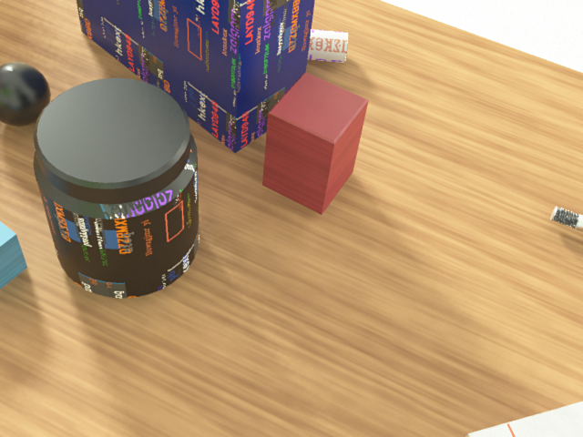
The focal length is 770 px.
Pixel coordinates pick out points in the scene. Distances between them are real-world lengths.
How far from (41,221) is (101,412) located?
12.7 cm

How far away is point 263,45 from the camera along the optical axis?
1.446 feet

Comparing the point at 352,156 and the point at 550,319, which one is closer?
the point at 550,319

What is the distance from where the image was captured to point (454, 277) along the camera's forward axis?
1.464ft

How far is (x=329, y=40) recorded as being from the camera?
0.538 metres

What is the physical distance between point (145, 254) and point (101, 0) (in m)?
0.206

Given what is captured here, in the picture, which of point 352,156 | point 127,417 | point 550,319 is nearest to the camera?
point 127,417

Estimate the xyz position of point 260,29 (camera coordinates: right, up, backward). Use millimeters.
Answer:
(-18, 105, -428)

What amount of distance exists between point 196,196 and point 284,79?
0.396 feet

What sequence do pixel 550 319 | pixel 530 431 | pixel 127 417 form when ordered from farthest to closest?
1. pixel 550 319
2. pixel 127 417
3. pixel 530 431

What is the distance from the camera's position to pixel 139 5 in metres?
0.473

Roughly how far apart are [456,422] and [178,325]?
0.504 ft

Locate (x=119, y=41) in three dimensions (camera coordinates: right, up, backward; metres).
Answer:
(-0.116, 0.119, -0.517)

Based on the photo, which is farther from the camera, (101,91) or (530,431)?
(101,91)

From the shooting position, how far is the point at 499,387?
0.405 m

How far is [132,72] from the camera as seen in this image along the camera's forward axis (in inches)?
20.88

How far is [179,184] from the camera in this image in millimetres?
372

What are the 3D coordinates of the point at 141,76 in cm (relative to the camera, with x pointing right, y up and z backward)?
(-10.2, 9.7, -52.3)

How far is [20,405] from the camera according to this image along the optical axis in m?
0.378

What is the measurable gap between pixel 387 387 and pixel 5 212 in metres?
0.240

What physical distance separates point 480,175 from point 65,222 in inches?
10.47

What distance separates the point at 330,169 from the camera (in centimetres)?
43.3
